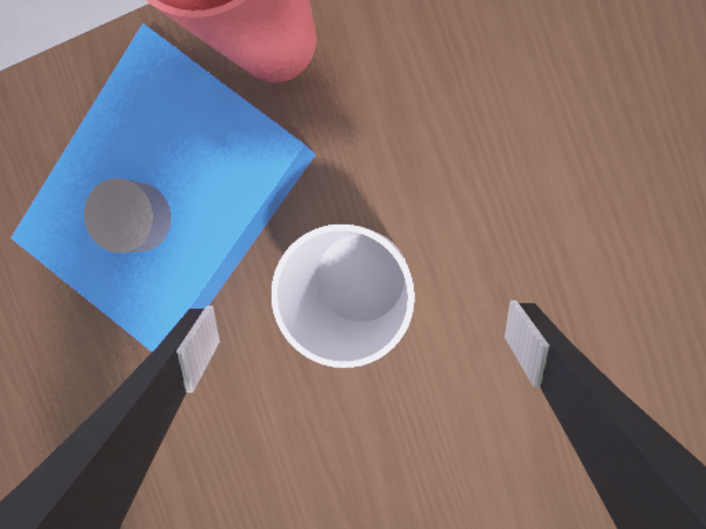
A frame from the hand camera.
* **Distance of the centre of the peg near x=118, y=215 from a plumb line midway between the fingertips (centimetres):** 17 cm
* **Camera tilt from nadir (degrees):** 8°
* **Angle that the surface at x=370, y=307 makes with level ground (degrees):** 0°
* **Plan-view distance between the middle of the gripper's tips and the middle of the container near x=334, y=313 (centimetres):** 2 cm
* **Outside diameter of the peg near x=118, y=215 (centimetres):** 5 cm
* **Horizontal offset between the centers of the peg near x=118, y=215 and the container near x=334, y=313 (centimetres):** 16 cm
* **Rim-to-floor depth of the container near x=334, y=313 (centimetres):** 9 cm
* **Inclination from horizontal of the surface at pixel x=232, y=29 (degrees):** 84°
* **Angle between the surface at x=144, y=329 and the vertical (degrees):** 90°
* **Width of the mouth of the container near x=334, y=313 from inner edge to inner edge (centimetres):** 7 cm
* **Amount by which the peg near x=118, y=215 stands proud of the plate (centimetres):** 2 cm
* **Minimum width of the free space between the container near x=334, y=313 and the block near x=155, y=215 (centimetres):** 5 cm
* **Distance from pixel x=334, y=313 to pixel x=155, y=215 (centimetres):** 14 cm
